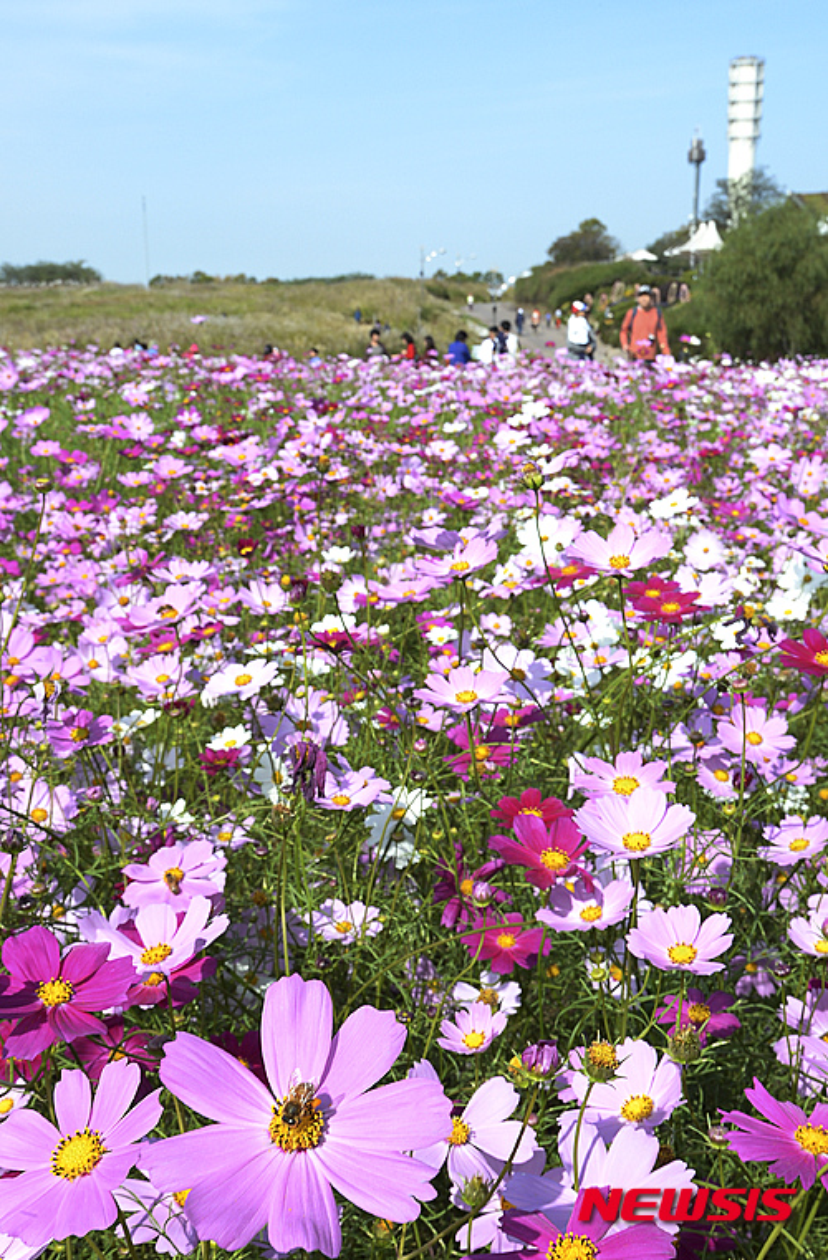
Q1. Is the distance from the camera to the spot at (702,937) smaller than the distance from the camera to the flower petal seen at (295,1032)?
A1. no

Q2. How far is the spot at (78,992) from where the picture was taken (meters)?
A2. 0.316

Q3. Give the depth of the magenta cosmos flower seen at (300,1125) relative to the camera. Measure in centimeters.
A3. 29.3

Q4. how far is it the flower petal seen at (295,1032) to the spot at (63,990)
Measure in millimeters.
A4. 69

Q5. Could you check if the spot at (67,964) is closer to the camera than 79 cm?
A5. yes

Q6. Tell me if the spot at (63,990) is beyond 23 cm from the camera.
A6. yes

